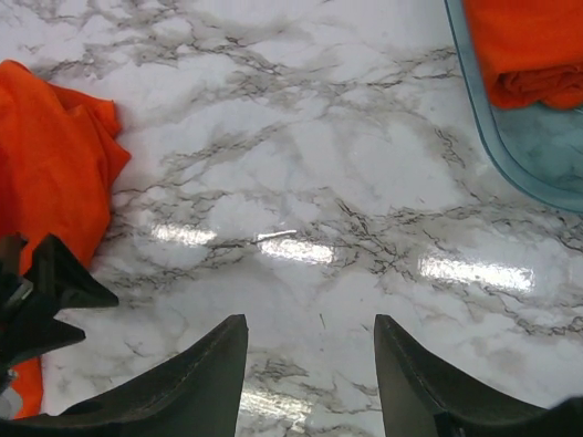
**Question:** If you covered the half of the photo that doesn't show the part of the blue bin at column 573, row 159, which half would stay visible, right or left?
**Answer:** Right

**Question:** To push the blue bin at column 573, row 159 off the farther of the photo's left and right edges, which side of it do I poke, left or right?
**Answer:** Right

